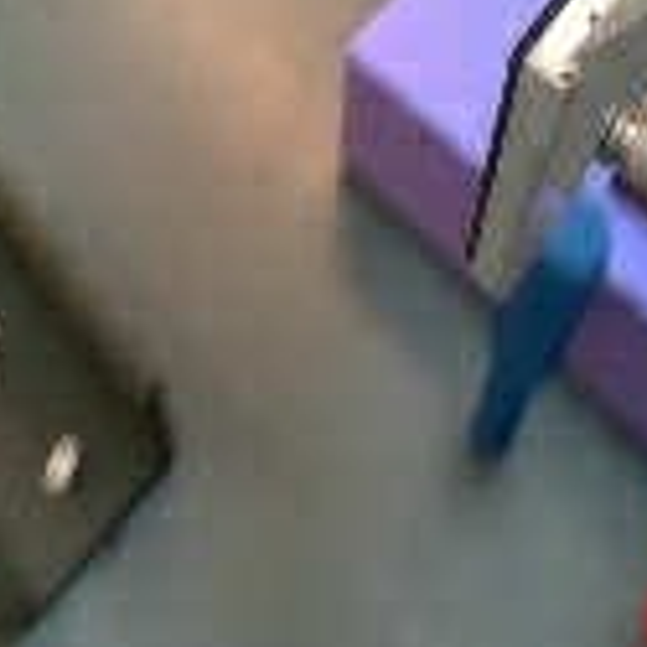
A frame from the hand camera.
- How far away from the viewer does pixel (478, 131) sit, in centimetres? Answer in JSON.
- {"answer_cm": 29}
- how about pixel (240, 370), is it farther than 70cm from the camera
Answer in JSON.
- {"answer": false}
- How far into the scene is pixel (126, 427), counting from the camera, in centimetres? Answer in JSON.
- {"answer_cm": 29}
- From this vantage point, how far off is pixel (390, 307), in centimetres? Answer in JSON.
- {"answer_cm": 32}
